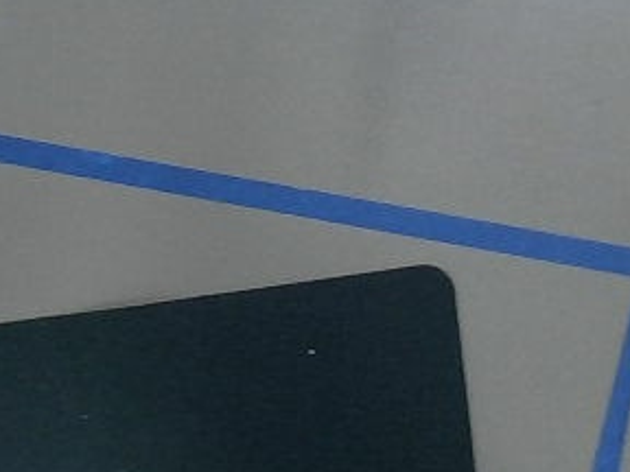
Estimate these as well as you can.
pixel column 521, row 245 depth (from camera): 0.36 m
depth to pixel column 611, row 64: 0.36 m
pixel column 333, row 449 distance to camera: 0.37 m
pixel column 427, row 398 range from camera: 0.37 m
pixel column 558, row 175 depth from viewpoint: 0.36 m
